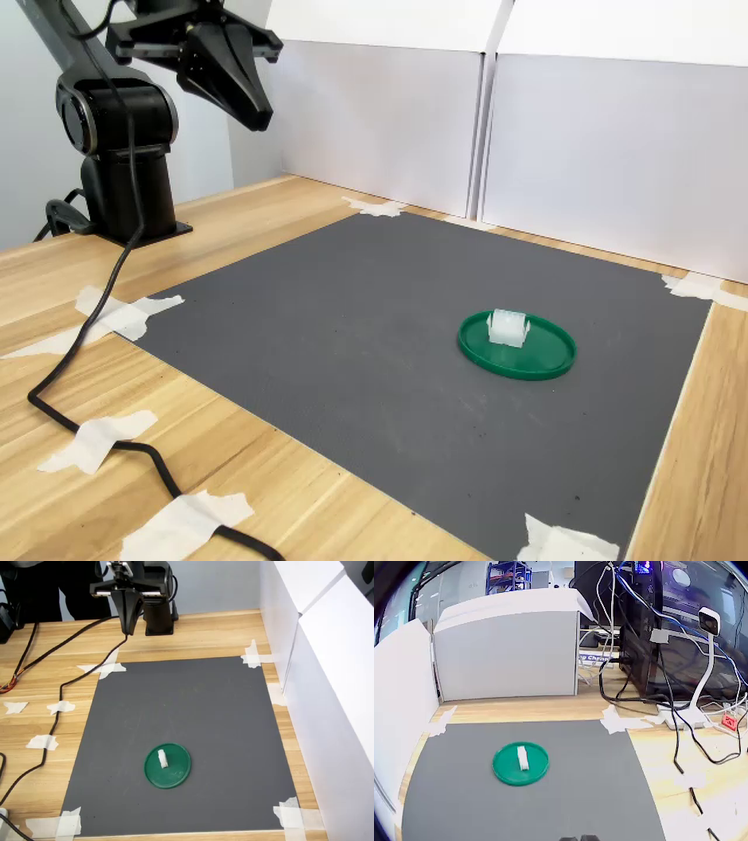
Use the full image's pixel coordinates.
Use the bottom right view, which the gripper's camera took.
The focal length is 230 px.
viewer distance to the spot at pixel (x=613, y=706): 454 millimetres
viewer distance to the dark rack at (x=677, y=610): 356 millimetres
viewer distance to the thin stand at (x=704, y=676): 384 millimetres
